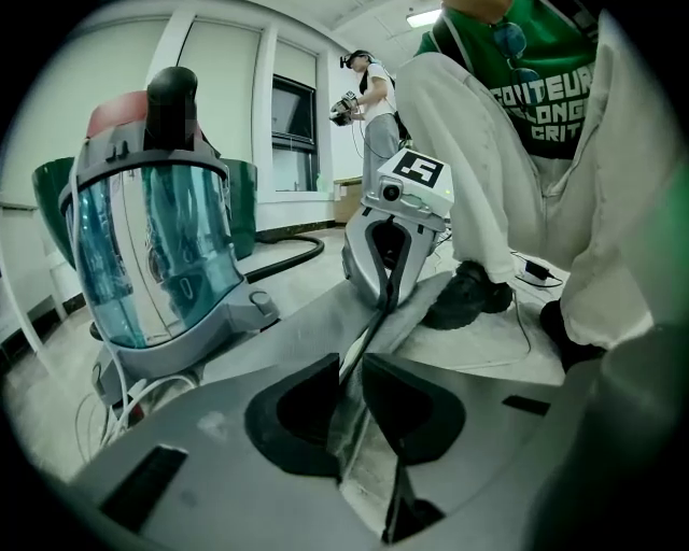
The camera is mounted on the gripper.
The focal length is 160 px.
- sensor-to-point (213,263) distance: 213 millimeters.
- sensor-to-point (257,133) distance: 1135 millimeters.
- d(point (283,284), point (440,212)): 493 millimeters.
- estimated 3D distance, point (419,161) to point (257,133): 1803 millimeters.
